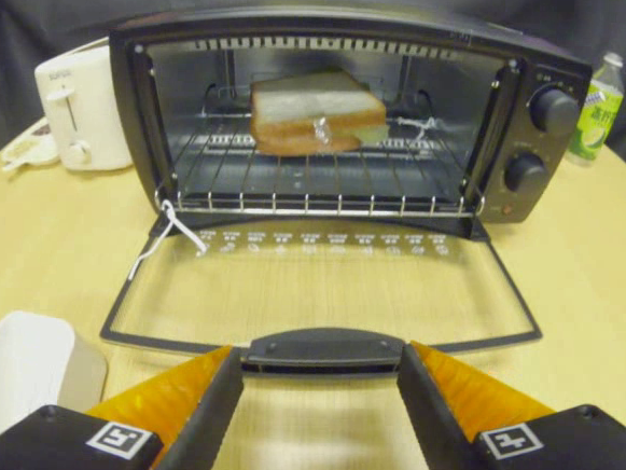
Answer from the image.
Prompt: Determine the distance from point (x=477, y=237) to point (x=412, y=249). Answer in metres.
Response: 0.058 metres.

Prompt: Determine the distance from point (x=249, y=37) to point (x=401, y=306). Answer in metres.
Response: 0.212 metres.

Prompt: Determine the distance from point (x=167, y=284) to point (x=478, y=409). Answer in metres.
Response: 0.208 metres.

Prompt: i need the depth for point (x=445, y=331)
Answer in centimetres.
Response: 20.8 centimetres.

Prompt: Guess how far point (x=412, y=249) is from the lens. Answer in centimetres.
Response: 26.6 centimetres.

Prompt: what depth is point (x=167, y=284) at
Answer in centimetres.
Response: 22.6 centimetres.

